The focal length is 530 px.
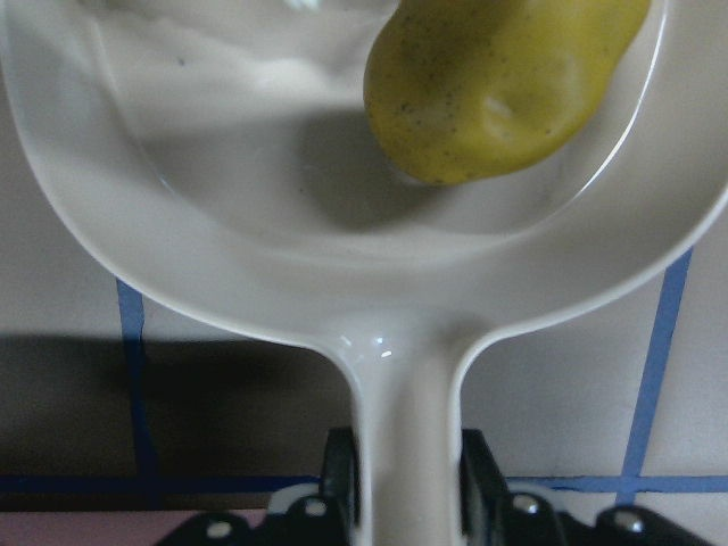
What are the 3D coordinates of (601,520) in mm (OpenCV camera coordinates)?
(48, 50, 107)

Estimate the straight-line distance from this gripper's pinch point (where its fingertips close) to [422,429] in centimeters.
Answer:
2.2

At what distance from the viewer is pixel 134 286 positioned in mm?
151

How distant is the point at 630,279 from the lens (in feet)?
0.50

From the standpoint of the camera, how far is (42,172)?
5.98 inches

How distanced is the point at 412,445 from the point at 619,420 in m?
0.15

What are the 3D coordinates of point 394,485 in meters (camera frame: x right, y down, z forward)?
(0.008, 0.057, 0.143)

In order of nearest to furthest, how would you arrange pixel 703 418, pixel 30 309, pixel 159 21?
pixel 159 21
pixel 30 309
pixel 703 418

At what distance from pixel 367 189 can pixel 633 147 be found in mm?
97

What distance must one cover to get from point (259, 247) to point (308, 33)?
3.15 inches

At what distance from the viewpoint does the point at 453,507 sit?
5.44 inches

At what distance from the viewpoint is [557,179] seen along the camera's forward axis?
19.9 cm

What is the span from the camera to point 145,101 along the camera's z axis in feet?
0.63

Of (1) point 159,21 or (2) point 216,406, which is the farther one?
(2) point 216,406

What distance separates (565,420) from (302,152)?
0.17 metres

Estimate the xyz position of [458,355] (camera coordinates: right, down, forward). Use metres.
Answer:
(0.026, 0.023, 0.149)

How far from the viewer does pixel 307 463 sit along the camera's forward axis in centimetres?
25.5

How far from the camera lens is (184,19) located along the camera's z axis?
186 millimetres

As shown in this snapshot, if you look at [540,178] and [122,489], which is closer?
[540,178]

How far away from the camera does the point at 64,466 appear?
253mm

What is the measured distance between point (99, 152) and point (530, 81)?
139 mm

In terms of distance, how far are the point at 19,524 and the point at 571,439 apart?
0.875 ft

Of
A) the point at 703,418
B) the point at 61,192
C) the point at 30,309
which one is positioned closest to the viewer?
the point at 61,192

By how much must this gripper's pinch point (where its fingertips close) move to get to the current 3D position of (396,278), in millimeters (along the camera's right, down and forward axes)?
(-1, -57, 35)

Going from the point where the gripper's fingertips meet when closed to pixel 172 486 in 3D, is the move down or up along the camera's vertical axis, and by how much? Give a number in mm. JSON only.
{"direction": "down", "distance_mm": 45}

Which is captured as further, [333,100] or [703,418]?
[703,418]

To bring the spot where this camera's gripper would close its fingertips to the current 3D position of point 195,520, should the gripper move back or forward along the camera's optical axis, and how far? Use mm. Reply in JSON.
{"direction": "back", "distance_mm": 54}
